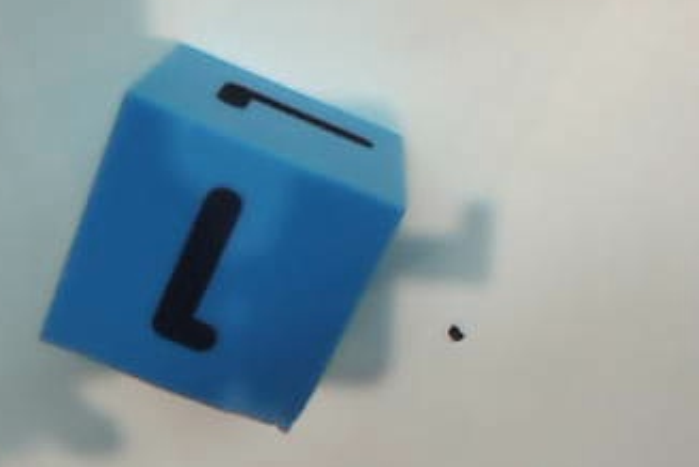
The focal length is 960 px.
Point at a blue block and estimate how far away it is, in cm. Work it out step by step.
Pixel: (248, 203)
Endpoints: (94, 184), (361, 291)
Apparent size = √((361 − 94)² + (291 − 184)²) = 288 px
Physical size ≈ 4.7 cm
Depth = focal length × physical size ÷ apparent size = 960 × 4.7 ÷ 288 = 15.7 cm
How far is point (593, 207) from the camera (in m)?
0.208
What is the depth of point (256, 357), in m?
0.166
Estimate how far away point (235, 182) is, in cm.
15.3
